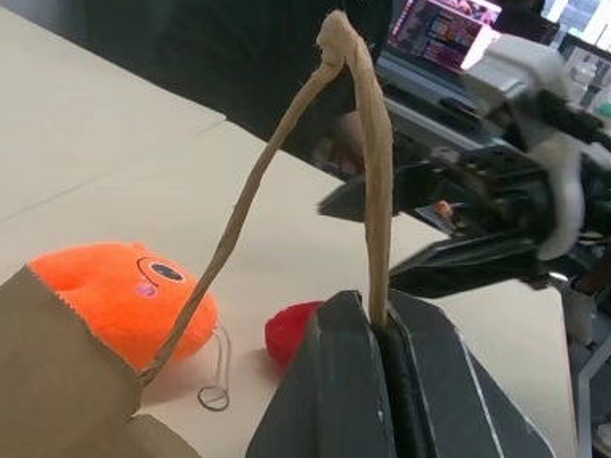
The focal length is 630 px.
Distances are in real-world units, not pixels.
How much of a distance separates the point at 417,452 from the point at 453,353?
0.02 m

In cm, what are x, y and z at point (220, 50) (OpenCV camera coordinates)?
(-12.4, -26.0, 93.0)

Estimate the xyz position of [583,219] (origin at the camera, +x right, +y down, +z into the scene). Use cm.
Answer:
(13.4, -0.4, 30.5)

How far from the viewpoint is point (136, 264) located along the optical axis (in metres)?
0.33

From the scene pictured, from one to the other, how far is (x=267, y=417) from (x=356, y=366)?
0.041ft

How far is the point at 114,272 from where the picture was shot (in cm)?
32.2

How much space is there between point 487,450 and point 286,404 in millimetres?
22

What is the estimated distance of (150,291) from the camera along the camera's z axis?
31.9 centimetres

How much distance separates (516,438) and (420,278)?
25.0 cm

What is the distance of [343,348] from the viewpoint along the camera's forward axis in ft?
0.24

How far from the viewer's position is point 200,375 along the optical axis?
372mm

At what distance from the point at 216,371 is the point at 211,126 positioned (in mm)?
460

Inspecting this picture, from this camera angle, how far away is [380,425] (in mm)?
62

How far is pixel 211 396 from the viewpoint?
359 mm

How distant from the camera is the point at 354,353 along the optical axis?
7.2 cm

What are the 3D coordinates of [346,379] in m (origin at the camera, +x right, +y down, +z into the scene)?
(0.004, 0.016, 0.068)

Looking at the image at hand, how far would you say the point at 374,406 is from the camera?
6.4cm

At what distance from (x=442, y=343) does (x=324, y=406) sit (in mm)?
20
